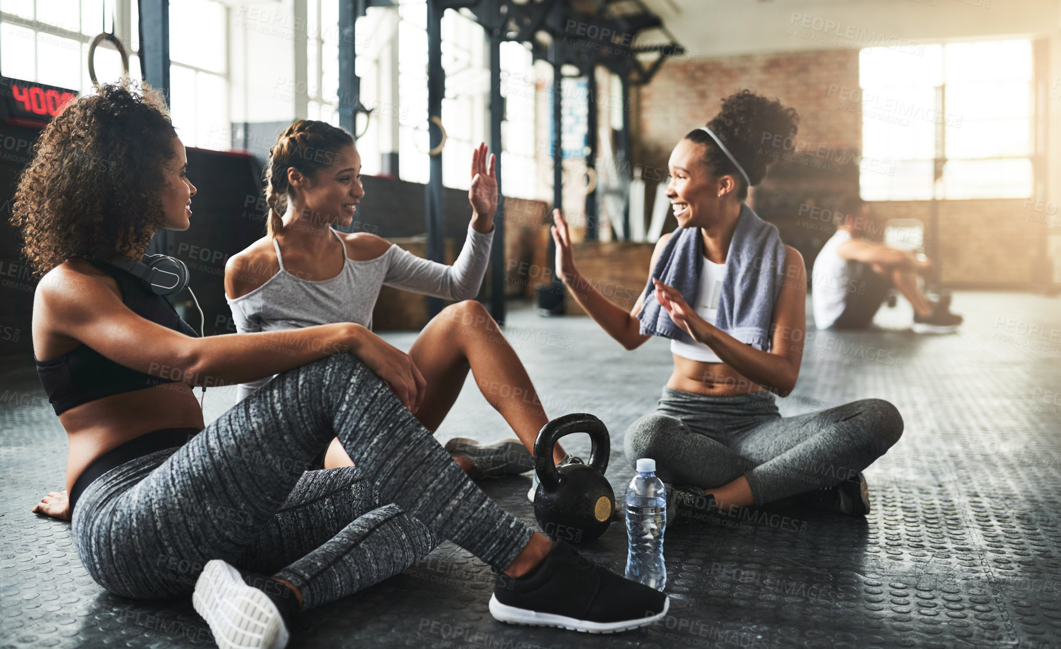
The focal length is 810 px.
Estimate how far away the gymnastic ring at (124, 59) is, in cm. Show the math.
Edges: (97, 34), (97, 89)
Real size ≈ 21.0 cm
Size in the image = 89 - 34 = 55 px
Distance from the camera = focal length * real size / size in the image = 810 * 21.0 / 55 = 309.3 cm
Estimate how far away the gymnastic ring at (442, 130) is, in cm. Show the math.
Edges: (437, 116), (436, 155)
Real size ≈ 29.5 cm
Size in the image = sqrt((437 - 436)^2 + (155 - 116)^2) = 39 px
Distance from the camera = focal length * real size / size in the image = 810 * 29.5 / 39 = 612.7 cm
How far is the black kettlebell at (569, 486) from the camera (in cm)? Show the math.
Edges: (575, 413), (575, 543)
Real size ≈ 27.8 cm
Size in the image = 543 - 413 = 130 px
Distance from the camera = focal length * real size / size in the image = 810 * 27.8 / 130 = 173.2 cm
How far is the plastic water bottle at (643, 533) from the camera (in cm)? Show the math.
Edges: (646, 458), (645, 584)
Real size ≈ 25.8 cm
Size in the image = sqrt((646 - 645)^2 + (584 - 458)^2) = 126 px
Distance from the camera = focal length * real size / size in the image = 810 * 25.8 / 126 = 165.9 cm
